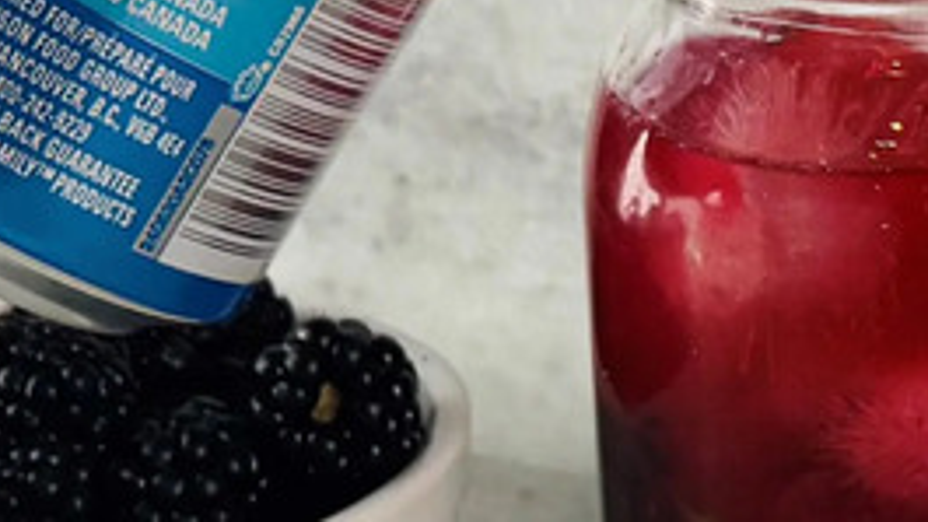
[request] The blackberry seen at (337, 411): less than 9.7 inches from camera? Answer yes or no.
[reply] no
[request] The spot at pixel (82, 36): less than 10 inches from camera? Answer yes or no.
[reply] no
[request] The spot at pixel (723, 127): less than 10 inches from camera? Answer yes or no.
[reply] no
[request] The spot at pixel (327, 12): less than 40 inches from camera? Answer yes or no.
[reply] yes
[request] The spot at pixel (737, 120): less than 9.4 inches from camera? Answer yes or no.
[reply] no
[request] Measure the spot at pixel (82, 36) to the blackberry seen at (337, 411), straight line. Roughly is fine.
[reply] approximately 3 inches
